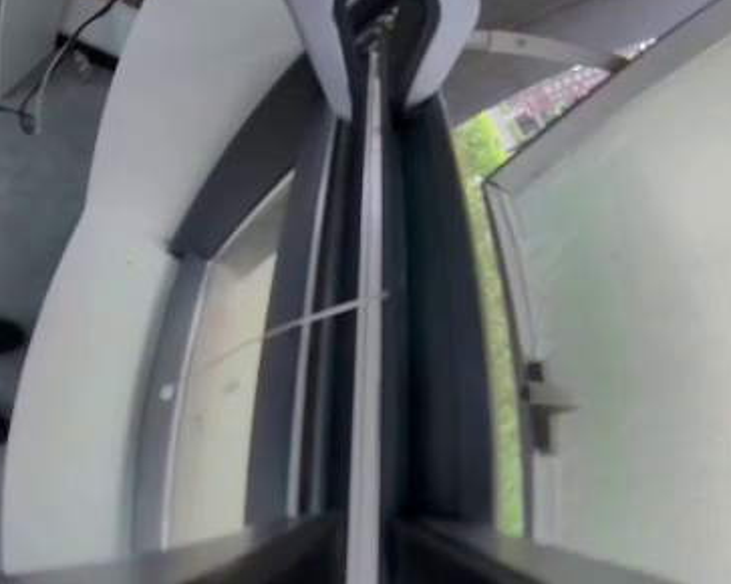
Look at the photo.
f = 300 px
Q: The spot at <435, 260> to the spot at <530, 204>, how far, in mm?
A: Around 452 millimetres, point to point.
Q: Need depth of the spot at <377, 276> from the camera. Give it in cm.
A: Estimated at 14.2 centimetres.
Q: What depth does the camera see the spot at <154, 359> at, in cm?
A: Depth: 66.8 centimetres.
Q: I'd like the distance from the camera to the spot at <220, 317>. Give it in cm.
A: Estimated at 75.3 centimetres.
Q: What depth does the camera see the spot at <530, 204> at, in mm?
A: The depth is 493 millimetres.
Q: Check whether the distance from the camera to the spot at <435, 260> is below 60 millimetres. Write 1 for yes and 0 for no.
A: 0
